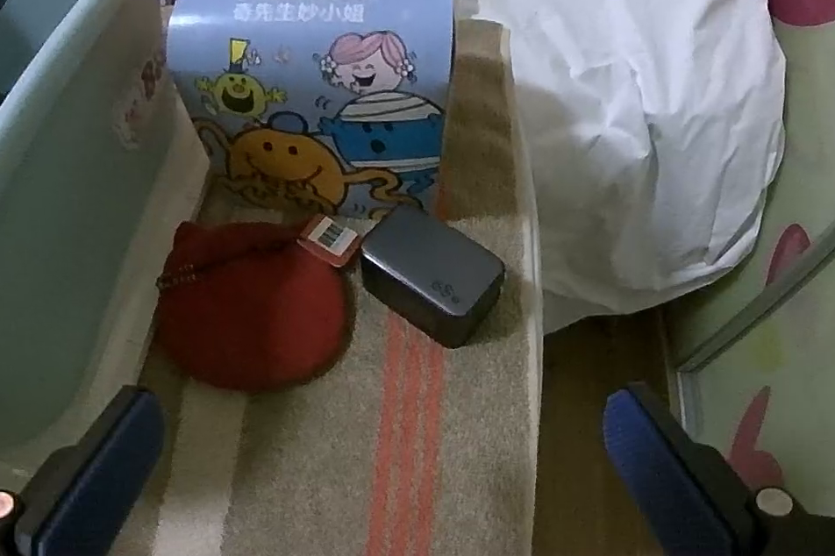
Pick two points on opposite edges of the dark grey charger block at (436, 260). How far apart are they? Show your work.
Physical size ≈ 5.2 cm
Endpoints: (399, 314), (458, 231)
Size in the image = sqrt((458 - 399)^2 + (314 - 231)^2) = 102 px
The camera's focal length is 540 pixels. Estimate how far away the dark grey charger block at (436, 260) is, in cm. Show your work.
Depth = focal length * physical size / size in the image = 540 * 5.2 / 102 = 27.5 cm
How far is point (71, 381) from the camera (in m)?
0.243
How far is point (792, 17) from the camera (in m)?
0.518
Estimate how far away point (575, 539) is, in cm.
78.9
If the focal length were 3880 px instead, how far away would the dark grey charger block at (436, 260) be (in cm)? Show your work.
Depth = focal length * physical size / size in the image = 3880 * 5.2 / 102 = 197.8 cm
